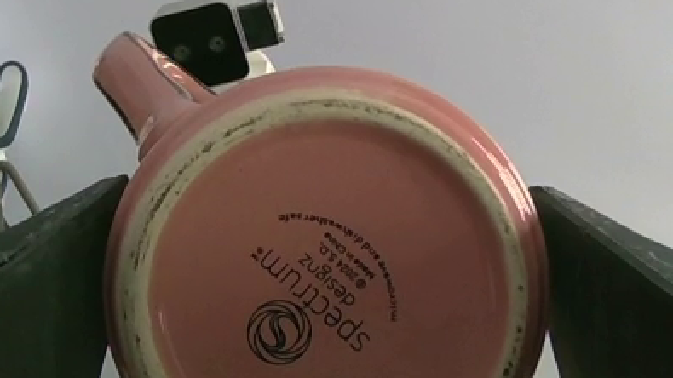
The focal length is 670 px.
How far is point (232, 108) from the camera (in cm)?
12.0
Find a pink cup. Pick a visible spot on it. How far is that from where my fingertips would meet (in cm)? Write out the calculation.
Where the fingertips would meet: at (333, 201), depth ≈ 14.9 cm
Pink cup: at (329, 263), depth ≈ 12.3 cm
Ahead = object depth - fingertip depth = 12.3 - 14.9 = -2.6 cm
Right of the fingertips ≈ 0.0 cm
Down from the fingertips ≈ 0.8 cm
Distance = √(ahead² + right² + down²) = √((-2.6)² + 0.0² + 0.8²) = 2.7 cm
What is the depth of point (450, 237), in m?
0.12
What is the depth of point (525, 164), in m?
0.79
